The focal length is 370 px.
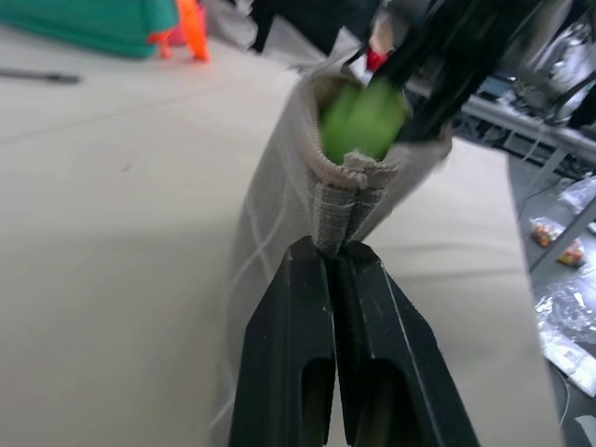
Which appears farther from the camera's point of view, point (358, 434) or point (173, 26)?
point (173, 26)

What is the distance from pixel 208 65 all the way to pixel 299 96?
546 millimetres

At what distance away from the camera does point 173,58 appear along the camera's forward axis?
0.559 metres

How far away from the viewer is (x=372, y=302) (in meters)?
0.067

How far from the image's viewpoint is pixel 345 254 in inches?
3.14

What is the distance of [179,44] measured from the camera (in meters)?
0.604

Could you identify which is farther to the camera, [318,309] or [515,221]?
[515,221]

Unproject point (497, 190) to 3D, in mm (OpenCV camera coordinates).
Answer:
(270, -44, 491)

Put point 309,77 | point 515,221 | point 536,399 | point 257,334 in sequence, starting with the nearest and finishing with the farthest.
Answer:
1. point 257,334
2. point 309,77
3. point 536,399
4. point 515,221

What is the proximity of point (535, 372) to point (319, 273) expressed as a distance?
0.245 metres

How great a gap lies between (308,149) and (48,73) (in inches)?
17.02

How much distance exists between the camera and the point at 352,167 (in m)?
0.072

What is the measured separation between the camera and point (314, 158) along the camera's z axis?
0.246ft

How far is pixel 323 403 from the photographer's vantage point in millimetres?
62

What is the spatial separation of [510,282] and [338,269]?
0.301 meters

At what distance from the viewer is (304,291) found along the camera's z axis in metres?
0.069

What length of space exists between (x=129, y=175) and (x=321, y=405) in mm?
259

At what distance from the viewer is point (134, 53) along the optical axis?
1.675 feet

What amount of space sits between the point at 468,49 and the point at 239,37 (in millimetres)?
719

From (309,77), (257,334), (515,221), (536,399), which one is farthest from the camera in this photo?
(515,221)

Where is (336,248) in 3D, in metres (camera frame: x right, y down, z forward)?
(0.009, 0.006, 0.081)

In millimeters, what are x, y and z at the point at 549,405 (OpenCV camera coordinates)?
(155, 112, 222)

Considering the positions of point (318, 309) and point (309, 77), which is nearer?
point (318, 309)
